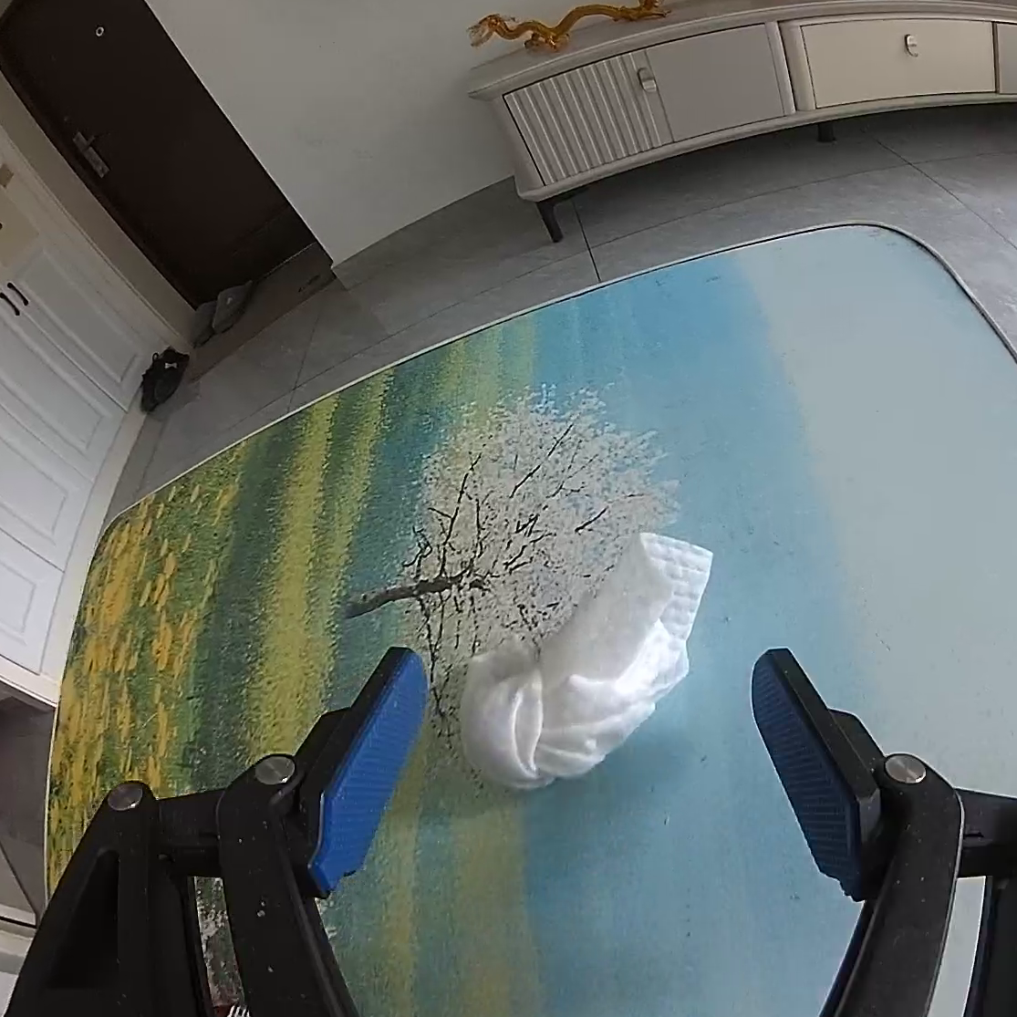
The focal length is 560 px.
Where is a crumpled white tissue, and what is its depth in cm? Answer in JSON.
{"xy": [590, 700], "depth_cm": 11.9}
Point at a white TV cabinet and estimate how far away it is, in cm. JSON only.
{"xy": [782, 79], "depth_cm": 86.5}
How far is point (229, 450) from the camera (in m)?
0.293
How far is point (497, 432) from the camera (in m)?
0.211
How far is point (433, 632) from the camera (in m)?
0.176
